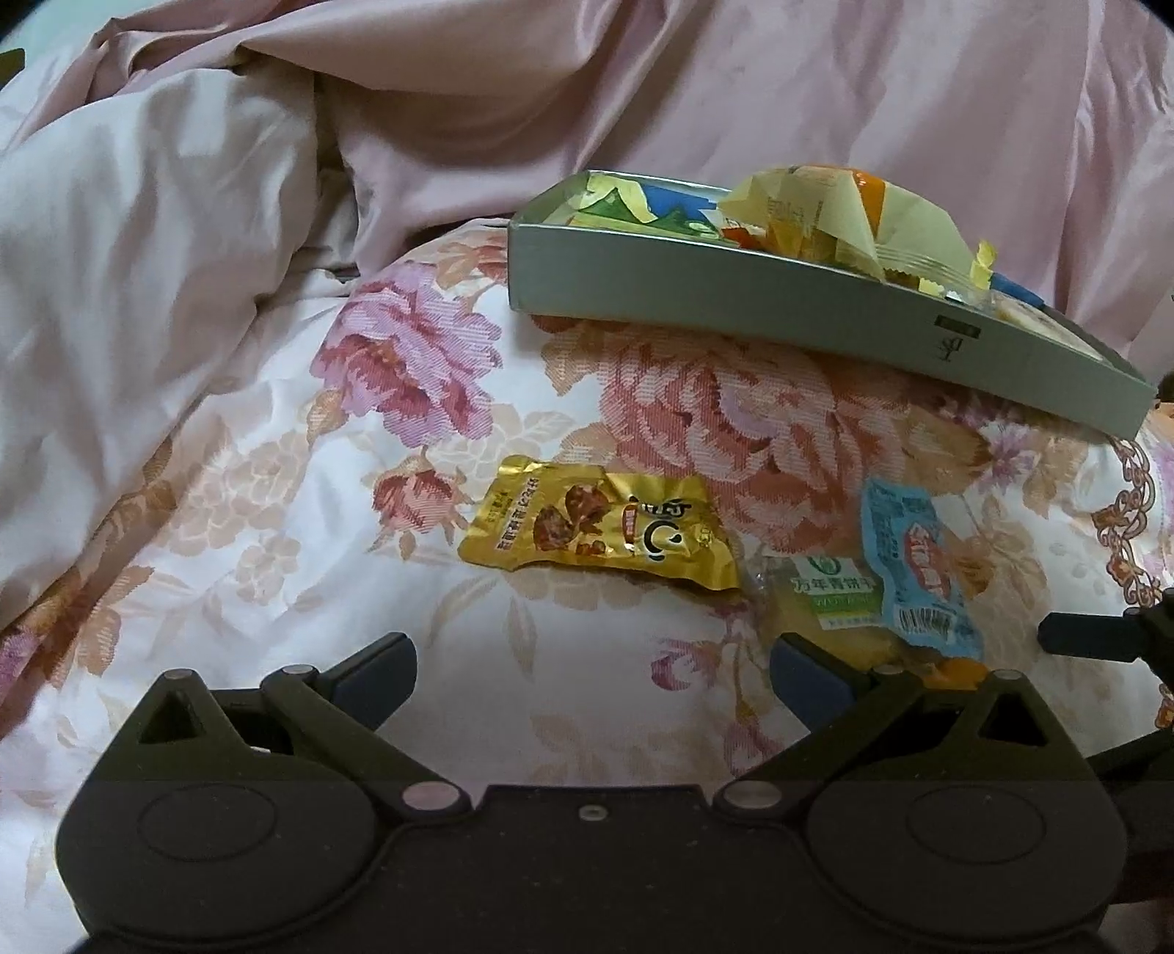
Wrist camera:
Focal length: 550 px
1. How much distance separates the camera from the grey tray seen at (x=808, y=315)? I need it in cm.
18.8 cm
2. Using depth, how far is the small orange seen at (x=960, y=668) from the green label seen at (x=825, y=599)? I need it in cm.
5.9 cm
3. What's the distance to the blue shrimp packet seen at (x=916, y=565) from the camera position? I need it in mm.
187 mm
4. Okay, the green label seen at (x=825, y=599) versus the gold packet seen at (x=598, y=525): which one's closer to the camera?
the green label
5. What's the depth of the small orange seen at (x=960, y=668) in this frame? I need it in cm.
15.4 cm
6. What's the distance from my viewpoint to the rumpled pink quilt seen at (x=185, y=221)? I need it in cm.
17.4 cm
